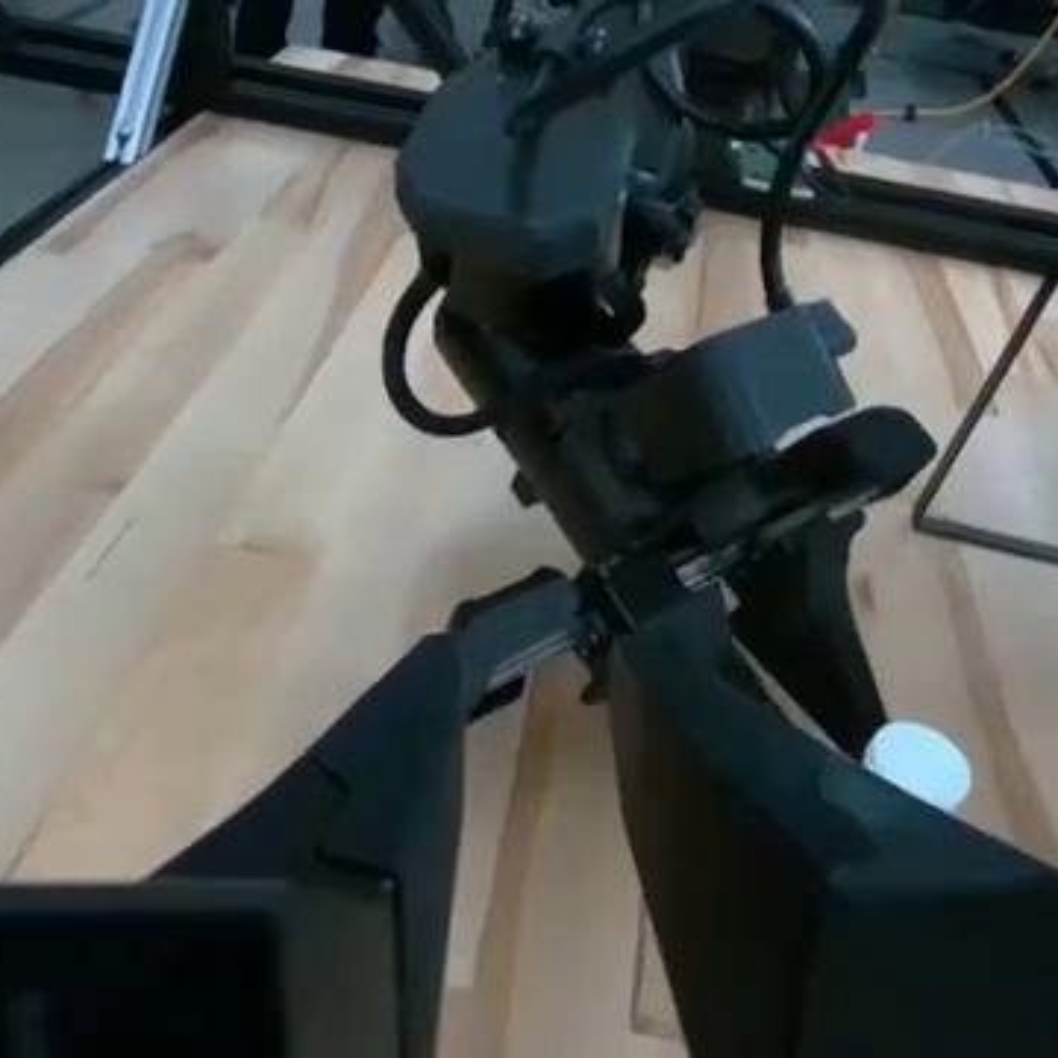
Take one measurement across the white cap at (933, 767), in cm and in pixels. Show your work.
True size: about 2.7 cm
Endpoints: (875, 738), (972, 786)
Apparent size = sqrt((972 - 875)^2 + (786 - 738)^2) = 108 px
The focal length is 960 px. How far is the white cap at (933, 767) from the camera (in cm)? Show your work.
Distance from the camera = focal length * true size / apparent size = 960 * 2.7 / 108 = 24.0 cm
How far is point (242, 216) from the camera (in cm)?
59.1
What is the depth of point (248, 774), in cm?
30.1
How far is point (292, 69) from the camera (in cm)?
74.4
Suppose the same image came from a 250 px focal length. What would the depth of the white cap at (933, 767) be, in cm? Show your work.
Distance from the camera = focal length * true size / apparent size = 250 * 2.7 / 108 = 6.2 cm
